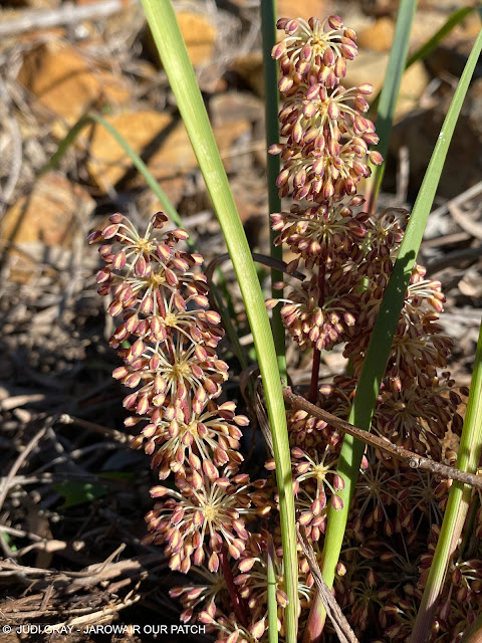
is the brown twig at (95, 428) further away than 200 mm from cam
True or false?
true
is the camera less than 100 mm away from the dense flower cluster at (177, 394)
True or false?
false
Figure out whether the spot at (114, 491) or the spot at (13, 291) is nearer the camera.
spot at (114, 491)
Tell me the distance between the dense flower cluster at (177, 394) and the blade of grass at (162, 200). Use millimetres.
98
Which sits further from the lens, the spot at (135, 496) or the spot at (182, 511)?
spot at (135, 496)
